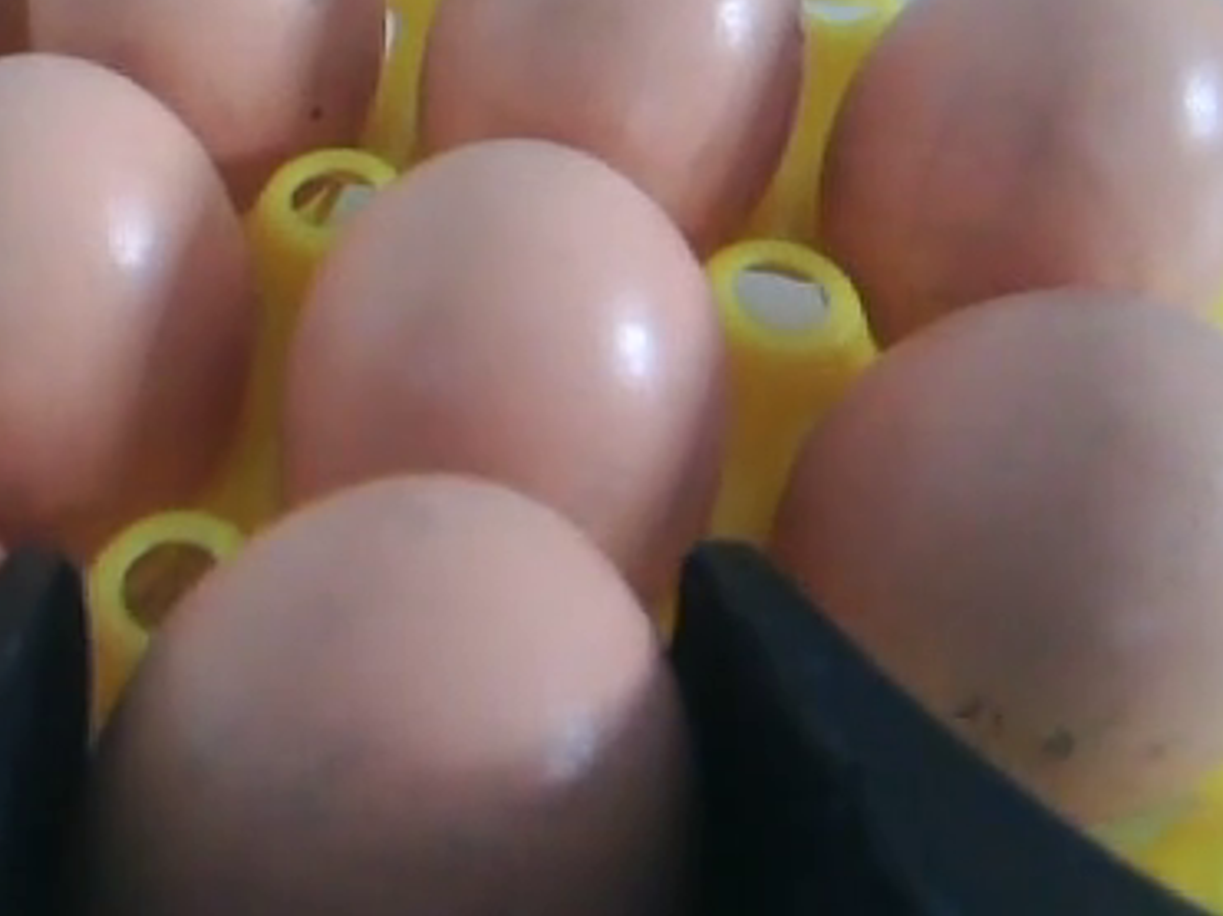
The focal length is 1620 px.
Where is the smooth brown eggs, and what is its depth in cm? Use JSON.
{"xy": [502, 347], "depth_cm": 13.4}
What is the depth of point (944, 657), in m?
0.13
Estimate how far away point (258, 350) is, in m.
0.17
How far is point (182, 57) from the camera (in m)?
0.18
